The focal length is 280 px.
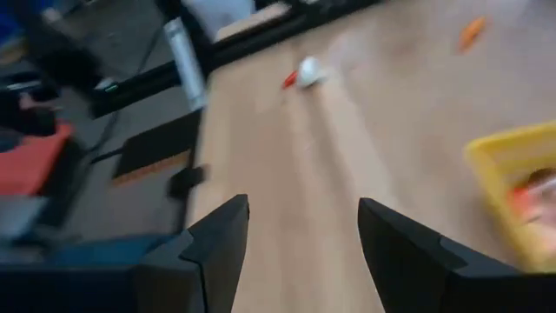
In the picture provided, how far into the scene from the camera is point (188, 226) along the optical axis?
32.0 cm

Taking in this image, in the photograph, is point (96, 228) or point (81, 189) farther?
point (81, 189)

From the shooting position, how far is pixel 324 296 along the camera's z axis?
0.22m

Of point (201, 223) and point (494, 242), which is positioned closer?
point (201, 223)

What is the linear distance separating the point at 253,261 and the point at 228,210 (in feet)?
0.64

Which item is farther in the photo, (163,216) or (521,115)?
(163,216)

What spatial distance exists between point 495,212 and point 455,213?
2.8 cm

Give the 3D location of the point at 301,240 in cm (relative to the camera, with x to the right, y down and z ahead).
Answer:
(2.0, 7.5, 26.0)

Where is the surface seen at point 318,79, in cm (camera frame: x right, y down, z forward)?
(5.5, -11.4, 40.3)

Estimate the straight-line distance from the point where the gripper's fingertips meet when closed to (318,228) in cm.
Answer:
16.1

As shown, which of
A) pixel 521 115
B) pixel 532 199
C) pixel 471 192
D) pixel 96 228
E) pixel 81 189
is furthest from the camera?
pixel 81 189

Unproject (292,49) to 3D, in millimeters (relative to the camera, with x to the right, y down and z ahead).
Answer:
(22, -187, 483)

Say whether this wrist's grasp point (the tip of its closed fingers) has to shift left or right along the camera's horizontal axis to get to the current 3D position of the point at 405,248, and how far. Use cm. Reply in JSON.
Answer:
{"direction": "right", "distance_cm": 2.3}

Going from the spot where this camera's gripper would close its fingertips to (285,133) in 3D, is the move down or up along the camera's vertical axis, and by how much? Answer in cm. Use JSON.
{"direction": "up", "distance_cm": 5.1}

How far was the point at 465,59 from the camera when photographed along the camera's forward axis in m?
0.33

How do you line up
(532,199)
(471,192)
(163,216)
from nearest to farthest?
(532,199) → (471,192) → (163,216)

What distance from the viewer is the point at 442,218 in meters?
0.23

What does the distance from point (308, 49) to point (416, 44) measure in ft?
0.54

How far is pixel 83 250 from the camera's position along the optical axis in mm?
663

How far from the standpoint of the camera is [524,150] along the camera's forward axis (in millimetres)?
198

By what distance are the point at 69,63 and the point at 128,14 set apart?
4.12m

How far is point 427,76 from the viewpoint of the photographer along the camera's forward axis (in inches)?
13.01

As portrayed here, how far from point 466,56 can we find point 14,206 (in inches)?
34.16

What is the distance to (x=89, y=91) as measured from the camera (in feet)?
1.85

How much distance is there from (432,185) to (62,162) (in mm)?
2511

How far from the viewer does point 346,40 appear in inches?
17.38

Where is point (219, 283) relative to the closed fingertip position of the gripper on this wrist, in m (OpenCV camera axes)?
(-0.025, 0.012, -0.040)
